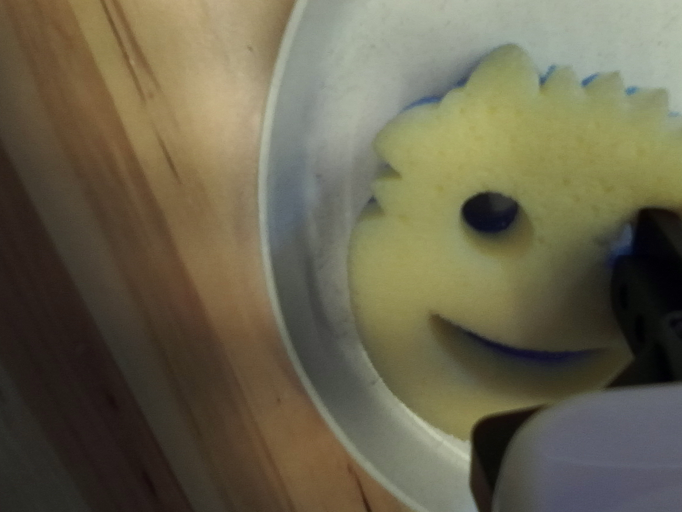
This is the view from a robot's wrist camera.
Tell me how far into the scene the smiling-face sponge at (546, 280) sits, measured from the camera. Maybe 15.0 cm.
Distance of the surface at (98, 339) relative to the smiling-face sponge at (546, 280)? Best guess: 14.7 cm.
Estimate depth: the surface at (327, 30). 16.6 cm.
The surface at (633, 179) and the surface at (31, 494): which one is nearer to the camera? Looks like the surface at (633, 179).
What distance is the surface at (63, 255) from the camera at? Its depth is about 20.6 cm.
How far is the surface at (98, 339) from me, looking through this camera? Somewhere near 21.5 cm.
